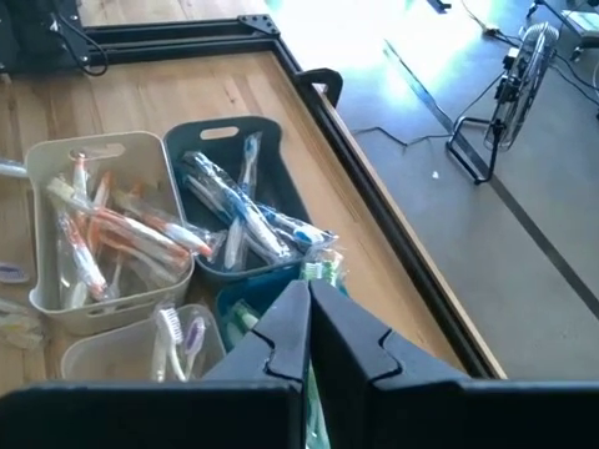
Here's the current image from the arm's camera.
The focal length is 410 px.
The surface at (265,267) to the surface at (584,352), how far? 1.59 metres
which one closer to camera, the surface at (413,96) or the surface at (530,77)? the surface at (530,77)
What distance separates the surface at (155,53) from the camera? 0.63 metres
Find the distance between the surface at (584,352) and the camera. 1.50 metres
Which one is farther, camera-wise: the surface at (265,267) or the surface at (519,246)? the surface at (519,246)
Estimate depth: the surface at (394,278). 0.50 metres
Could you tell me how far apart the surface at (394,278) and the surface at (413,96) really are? 1.94 metres
